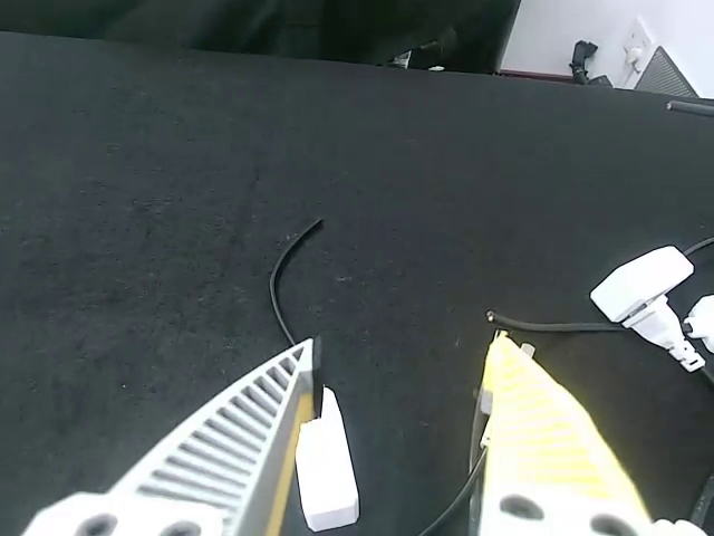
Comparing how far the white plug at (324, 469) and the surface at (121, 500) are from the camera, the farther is the white plug at (324, 469).
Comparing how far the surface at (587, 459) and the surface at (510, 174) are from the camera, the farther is the surface at (510, 174).
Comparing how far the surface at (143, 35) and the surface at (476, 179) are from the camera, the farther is the surface at (143, 35).
